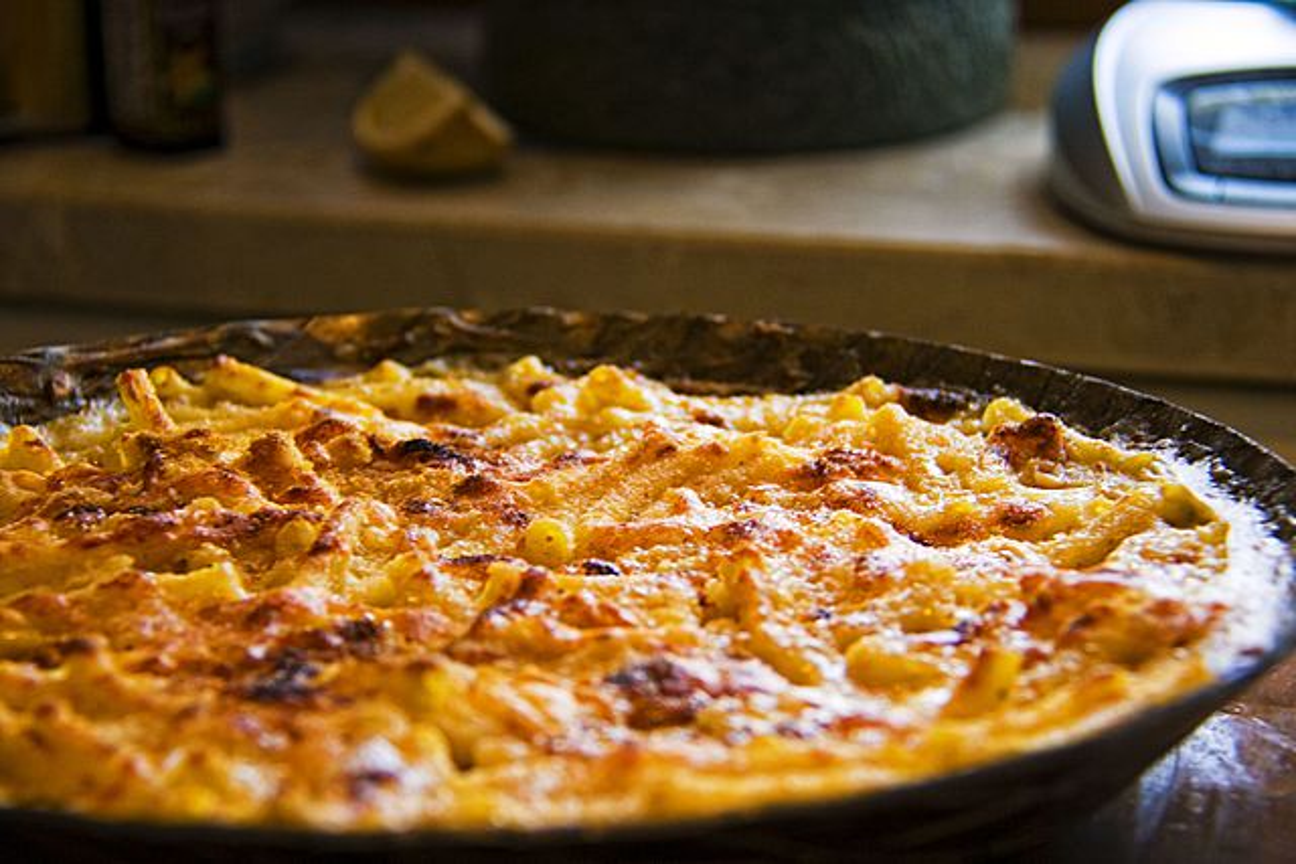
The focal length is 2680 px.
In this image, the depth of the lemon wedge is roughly 42 inches.
